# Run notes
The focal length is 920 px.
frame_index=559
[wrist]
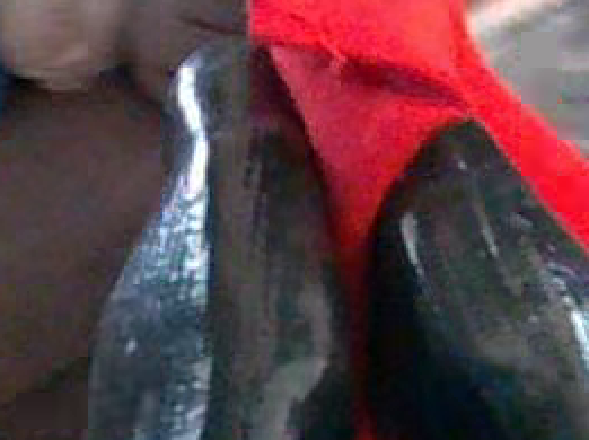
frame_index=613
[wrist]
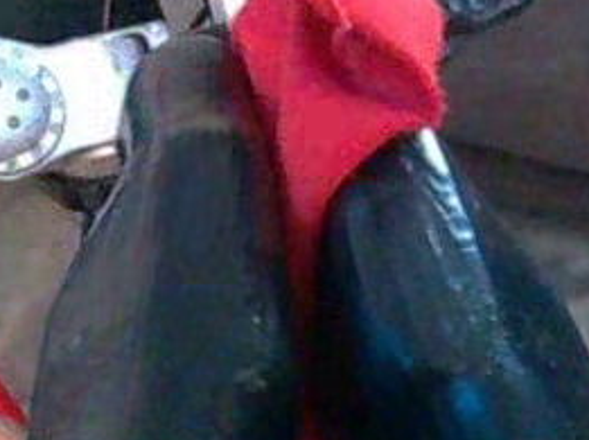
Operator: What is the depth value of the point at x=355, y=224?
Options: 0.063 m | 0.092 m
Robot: 0.063 m
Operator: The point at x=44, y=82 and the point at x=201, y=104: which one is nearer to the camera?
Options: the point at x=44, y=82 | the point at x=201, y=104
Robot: the point at x=201, y=104
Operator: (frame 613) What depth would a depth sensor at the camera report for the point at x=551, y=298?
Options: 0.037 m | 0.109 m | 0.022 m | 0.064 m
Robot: 0.064 m
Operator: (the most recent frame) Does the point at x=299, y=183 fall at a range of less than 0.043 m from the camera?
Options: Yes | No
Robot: No
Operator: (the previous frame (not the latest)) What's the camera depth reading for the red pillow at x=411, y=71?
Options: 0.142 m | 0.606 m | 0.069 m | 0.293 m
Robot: 0.069 m
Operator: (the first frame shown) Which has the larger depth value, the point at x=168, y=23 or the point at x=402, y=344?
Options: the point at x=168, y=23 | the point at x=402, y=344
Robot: the point at x=168, y=23
